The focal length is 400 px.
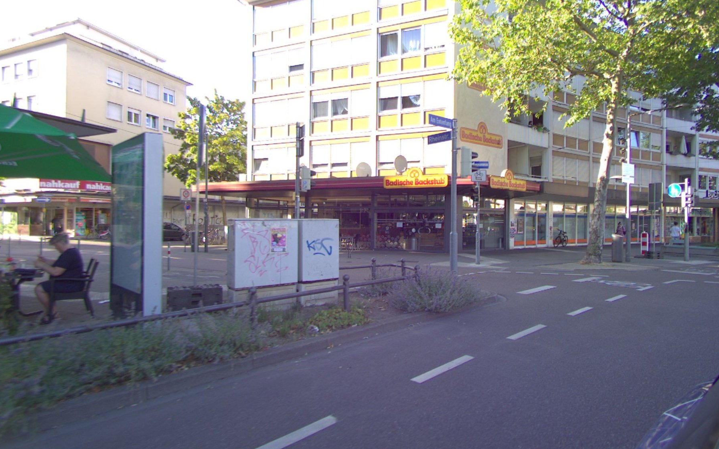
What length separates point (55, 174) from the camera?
739 cm

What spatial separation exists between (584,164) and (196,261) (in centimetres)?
2763

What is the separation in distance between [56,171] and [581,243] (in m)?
28.5

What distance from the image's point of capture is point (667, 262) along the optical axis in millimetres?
15465

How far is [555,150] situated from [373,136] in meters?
12.4

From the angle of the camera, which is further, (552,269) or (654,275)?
(552,269)

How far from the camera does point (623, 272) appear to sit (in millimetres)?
12180

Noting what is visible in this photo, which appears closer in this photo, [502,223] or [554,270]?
[554,270]

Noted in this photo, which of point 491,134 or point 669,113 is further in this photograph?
point 669,113

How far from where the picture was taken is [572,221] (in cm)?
2654

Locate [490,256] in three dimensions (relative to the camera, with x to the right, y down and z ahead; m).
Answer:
(5.76, 1.35, 17.51)

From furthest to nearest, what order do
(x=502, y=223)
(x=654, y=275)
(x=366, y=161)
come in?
(x=502, y=223) → (x=366, y=161) → (x=654, y=275)

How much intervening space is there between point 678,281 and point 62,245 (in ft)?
43.8

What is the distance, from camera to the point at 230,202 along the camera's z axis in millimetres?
46544

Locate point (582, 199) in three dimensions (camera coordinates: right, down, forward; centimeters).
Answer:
(1475, -160, 2636)

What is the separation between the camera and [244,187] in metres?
21.8

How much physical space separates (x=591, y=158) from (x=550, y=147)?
4638 mm

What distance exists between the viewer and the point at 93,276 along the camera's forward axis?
6.11 meters

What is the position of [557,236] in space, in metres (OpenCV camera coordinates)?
(12.75, 0.75, 25.65)

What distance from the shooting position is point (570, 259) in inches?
660

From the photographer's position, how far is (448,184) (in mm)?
17676

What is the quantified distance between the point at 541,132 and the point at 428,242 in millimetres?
9539

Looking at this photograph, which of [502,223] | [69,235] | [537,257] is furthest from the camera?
[502,223]
